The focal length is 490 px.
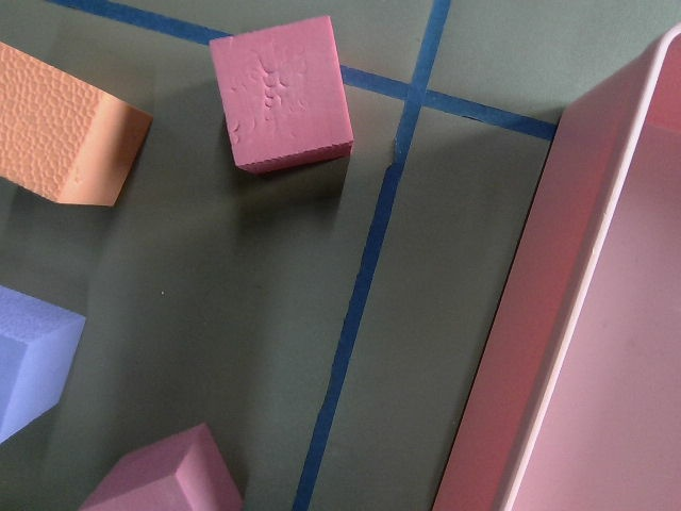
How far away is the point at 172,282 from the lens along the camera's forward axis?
30.7 cm

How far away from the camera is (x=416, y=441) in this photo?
1.039ft

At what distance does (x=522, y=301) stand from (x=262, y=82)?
0.587 ft

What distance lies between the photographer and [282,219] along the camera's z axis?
304 mm

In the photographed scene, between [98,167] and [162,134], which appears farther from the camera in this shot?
[162,134]

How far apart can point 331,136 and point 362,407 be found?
172 millimetres

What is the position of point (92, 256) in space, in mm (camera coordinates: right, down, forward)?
(-155, 1, 305)

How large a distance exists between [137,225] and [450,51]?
0.217 m

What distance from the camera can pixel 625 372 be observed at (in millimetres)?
311

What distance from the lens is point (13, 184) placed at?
301mm

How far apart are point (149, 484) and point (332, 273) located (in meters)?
0.153

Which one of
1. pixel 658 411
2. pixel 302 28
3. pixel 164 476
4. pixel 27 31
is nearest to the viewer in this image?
pixel 302 28

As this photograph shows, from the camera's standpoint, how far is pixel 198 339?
31.0 cm

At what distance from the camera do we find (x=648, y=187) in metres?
0.301

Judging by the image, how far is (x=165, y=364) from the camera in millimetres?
312

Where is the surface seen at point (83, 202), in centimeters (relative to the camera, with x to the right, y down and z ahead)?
(-14.0, -2.8, 26.7)

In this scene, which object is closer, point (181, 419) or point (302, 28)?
point (302, 28)

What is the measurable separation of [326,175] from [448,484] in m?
0.205

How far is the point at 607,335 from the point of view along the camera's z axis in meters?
0.309

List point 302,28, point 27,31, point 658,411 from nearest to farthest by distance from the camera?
point 302,28 < point 27,31 < point 658,411

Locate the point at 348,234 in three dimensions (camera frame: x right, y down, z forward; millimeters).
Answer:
(4, -12, 305)

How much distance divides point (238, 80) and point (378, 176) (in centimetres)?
10.2

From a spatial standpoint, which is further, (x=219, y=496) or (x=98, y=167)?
(x=219, y=496)
